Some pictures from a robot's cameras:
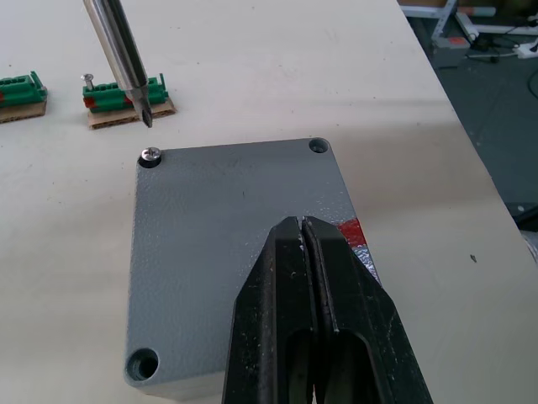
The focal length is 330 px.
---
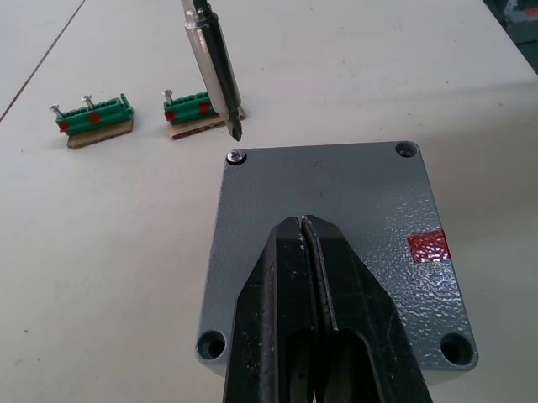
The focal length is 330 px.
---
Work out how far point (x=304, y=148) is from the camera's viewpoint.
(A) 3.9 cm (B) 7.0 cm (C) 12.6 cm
(C) 12.6 cm
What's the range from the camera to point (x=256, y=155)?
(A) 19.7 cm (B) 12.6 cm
(B) 12.6 cm
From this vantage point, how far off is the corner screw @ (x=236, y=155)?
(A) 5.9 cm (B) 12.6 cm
(B) 12.6 cm
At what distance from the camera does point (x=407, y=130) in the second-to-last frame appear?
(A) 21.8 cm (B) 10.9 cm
(A) 21.8 cm
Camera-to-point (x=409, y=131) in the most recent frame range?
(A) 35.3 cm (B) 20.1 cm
(B) 20.1 cm
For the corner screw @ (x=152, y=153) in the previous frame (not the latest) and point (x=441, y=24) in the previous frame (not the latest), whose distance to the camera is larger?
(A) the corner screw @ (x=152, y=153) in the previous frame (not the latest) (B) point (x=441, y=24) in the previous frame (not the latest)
(B) point (x=441, y=24) in the previous frame (not the latest)
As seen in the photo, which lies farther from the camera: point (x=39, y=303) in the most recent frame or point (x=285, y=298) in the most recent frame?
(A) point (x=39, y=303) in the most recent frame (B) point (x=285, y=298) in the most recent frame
(A) point (x=39, y=303) in the most recent frame
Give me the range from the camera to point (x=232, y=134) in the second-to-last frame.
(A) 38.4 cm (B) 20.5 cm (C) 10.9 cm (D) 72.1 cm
(B) 20.5 cm
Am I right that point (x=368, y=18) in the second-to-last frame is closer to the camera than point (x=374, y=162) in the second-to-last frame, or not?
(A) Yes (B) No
(B) No
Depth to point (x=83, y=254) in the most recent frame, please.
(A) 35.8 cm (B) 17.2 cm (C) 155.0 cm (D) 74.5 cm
(B) 17.2 cm
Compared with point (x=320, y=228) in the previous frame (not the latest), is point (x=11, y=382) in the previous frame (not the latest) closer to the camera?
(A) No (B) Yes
(A) No
